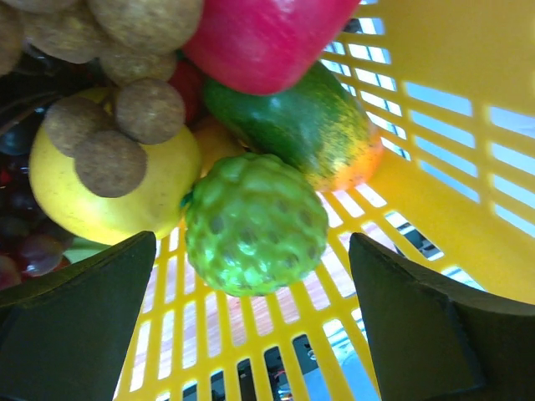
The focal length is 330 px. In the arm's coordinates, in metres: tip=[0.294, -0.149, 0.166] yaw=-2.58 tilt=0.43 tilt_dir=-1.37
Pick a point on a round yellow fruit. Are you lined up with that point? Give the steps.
Round yellow fruit: pixel (104, 220)
Going straight down, the gripper lands at: (251, 241)
Offset right in the image: about -0.065 m
Offset up in the image: about 0.010 m
Image right, in the arm's axes = (cos(yaw), sin(yaw)) = (cos(-2.58), sin(-2.58)) = (-0.846, -0.533)
Image up, in the arm's axes = (-sin(yaw), cos(yaw)) = (0.533, -0.846)
Move = offset right * image right + offset up * image up = -0.065 * (-0.846, -0.533) + 0.010 * (0.533, -0.846) = (0.060, 0.026) m
Target = tip + move = (0.294, -0.149) + (0.060, 0.026) = (0.354, -0.123) m
Distance to move = sqrt(0.060^2 + 0.026^2) = 0.065 m
Lined up (within 0.02 m)? 0.065 >= 0.02, so no
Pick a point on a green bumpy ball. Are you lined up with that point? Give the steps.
Green bumpy ball: pixel (257, 217)
Going straight down, the gripper lands at: (251, 241)
Offset right in the image: about 0.002 m
Offset up in the image: about 0.011 m
Image right, in the arm's axes = (cos(yaw), sin(yaw)) = (cos(-2.58), sin(-2.58)) = (-0.846, -0.533)
Image up, in the arm's axes = (-sin(yaw), cos(yaw)) = (0.533, -0.846)
Move = offset right * image right + offset up * image up = 0.002 * (-0.846, -0.533) + 0.011 * (0.533, -0.846) = (0.004, -0.010) m
Target = tip + move = (0.294, -0.149) + (0.004, -0.010) = (0.298, -0.159) m
Distance to move = sqrt(0.004^2 + (-0.010)^2) = 0.011 m
Lined up (within 0.02 m)? 0.011 < 0.02, so yes
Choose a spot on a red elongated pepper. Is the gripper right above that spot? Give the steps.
Red elongated pepper: pixel (257, 46)
Going straight down, the gripper lands at: (251, 241)
Offset right in the image: about 0.003 m
Offset up in the image: about 0.081 m
Image right, in the arm's axes = (cos(yaw), sin(yaw)) = (cos(-2.58), sin(-2.58)) = (-0.846, -0.533)
Image up, in the arm's axes = (-sin(yaw), cos(yaw)) = (0.533, -0.846)
Move = offset right * image right + offset up * image up = 0.003 * (-0.846, -0.533) + 0.081 * (0.533, -0.846) = (0.041, -0.070) m
Target = tip + move = (0.294, -0.149) + (0.041, -0.070) = (0.335, -0.219) m
Distance to move = sqrt(0.041^2 + (-0.070)^2) = 0.081 m
Lined up (within 0.02 m)? 0.081 >= 0.02, so no
